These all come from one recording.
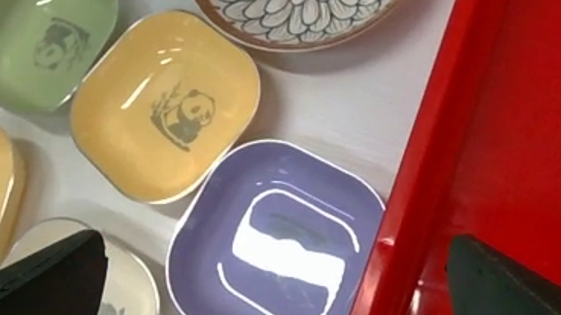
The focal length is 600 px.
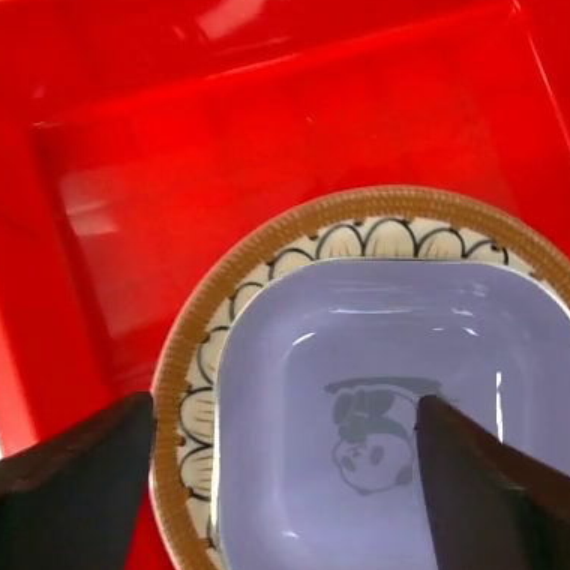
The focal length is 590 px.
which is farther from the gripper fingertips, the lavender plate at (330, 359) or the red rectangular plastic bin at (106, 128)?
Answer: The red rectangular plastic bin.
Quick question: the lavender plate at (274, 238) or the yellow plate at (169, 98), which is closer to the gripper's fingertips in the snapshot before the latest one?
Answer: The lavender plate.
